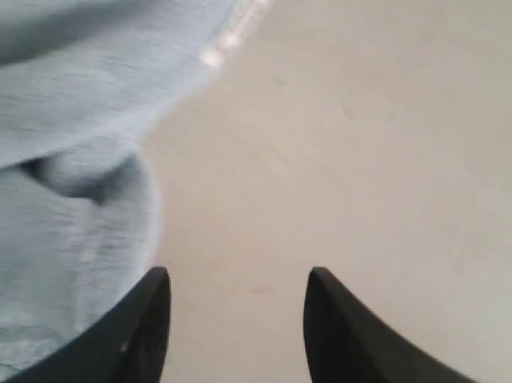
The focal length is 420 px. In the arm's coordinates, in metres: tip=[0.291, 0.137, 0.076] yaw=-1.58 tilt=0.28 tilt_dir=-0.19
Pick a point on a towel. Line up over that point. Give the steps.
Towel: at (57, 213)
Where the gripper would land: (229, 237)
Error right in the picture ≈ -0.072 m
Error up in the picture ≈ 0.014 m
Picture right, in the arm's axes = (cos(yaw), sin(yaw)) = (cos(-1.58), sin(-1.58)) = (-0.009, -1.000)
Picture up, in the arm's axes = (-sin(yaw), cos(yaw)) = (1.000, -0.009)
Move = error right × picture right + error up × picture up = -0.072 × (-0.009, -1.000) + 0.014 × (1.000, -0.009) = (0.015, 0.072) m
Target = tip + move = (0.291, 0.137) + (0.015, 0.072) = (0.306, 0.209) m
Length of the move = √(0.015² + 0.072²) = 0.074 m
Lined up to begin with (within 0.02 m)? 0.074 ≥ 0.02, so no
